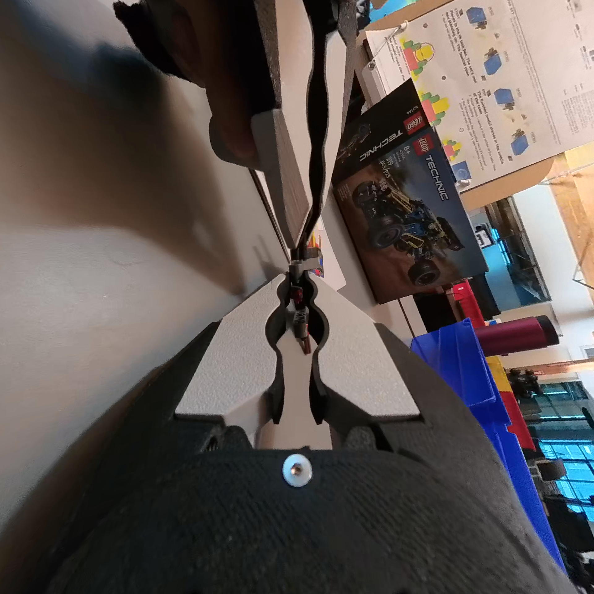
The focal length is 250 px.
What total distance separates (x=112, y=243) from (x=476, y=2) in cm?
63.5

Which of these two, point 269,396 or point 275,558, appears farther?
point 269,396

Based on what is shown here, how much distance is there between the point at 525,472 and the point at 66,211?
0.575 metres

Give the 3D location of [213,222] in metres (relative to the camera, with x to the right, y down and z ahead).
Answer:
(-0.053, -0.047, 0.158)

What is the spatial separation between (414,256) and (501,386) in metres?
1.853

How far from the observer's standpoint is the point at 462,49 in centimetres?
39.6

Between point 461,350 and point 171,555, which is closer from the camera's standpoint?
point 171,555

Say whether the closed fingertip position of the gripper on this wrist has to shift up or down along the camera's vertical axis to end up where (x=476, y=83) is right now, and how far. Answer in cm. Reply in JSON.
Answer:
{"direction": "up", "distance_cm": 32.7}

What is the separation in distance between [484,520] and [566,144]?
0.600 meters

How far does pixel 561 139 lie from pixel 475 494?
59.4 centimetres

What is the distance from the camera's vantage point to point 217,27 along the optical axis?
3.64 inches

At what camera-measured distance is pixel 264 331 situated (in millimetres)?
90

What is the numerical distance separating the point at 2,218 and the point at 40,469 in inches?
3.12

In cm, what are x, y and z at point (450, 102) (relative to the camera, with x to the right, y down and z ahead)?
(24.7, -31.4, 40.2)

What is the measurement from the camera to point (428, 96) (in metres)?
0.403

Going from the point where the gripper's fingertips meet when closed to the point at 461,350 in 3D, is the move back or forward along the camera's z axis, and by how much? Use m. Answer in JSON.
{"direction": "forward", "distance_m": 0.197}

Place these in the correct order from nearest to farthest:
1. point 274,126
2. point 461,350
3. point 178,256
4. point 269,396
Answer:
point 269,396
point 274,126
point 178,256
point 461,350

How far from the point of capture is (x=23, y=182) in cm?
8.9

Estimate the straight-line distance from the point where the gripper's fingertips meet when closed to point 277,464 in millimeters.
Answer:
113

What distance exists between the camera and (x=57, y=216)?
0.308ft

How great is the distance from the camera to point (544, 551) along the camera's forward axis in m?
0.043

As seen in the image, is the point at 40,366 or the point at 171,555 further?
the point at 40,366

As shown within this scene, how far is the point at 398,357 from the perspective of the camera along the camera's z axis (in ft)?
0.262

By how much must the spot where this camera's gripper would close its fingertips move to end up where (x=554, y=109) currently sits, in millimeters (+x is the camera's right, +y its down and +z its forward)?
(408, -282, 242)

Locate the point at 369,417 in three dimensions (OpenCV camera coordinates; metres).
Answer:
(0.018, 0.031, 0.063)

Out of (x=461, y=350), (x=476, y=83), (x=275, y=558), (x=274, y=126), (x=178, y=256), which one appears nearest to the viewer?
(x=275, y=558)

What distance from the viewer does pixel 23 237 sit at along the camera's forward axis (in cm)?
8.4
